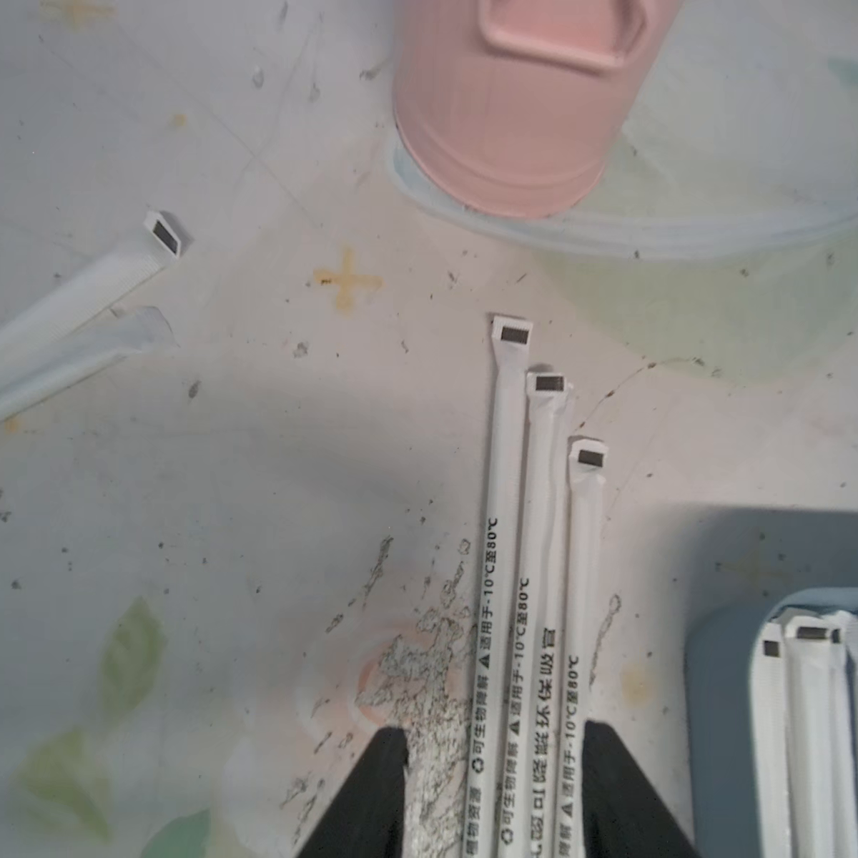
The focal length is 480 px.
For the fingers to point straight at the pink cup seen at (519, 79), how much horizontal and vertical travel is needed? (in millimeters) Right by 8 mm; up by 117 mm
Guess how far the pink cup seen at (519, 79) is from the lens. (in millimeters) 138 mm
